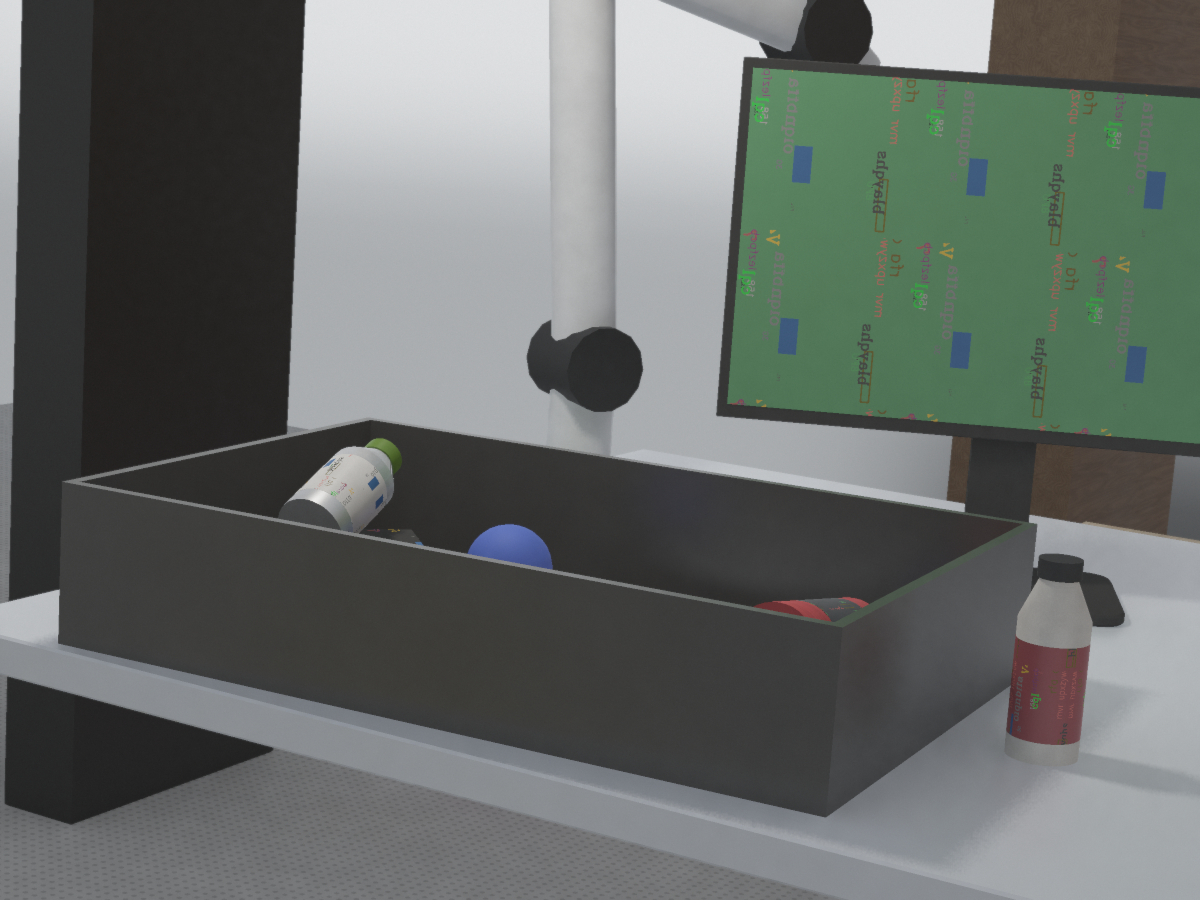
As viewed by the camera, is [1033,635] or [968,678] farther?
[968,678]

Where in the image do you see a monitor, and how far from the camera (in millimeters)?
(967,265), 1977 millimeters

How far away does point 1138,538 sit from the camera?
231.3 cm

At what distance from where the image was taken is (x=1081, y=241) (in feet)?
6.439

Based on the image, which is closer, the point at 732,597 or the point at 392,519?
the point at 732,597

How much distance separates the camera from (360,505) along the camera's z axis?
1.663m

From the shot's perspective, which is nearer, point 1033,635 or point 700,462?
point 1033,635

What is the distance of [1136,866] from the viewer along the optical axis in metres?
1.362

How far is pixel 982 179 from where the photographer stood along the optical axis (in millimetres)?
1964

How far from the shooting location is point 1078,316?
77.69 inches

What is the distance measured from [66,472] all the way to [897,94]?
2.093m

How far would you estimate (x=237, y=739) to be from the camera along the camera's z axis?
4.142 metres

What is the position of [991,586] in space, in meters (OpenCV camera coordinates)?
(0.281, 0.098, 1.656)

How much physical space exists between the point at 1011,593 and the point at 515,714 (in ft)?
1.365

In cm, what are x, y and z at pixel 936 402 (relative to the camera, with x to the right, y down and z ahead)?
(29.1, -4.1, 200.0)

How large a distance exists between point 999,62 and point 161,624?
100.04 inches

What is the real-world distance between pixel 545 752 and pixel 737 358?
60.6 cm

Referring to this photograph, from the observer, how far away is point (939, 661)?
157.1 centimetres
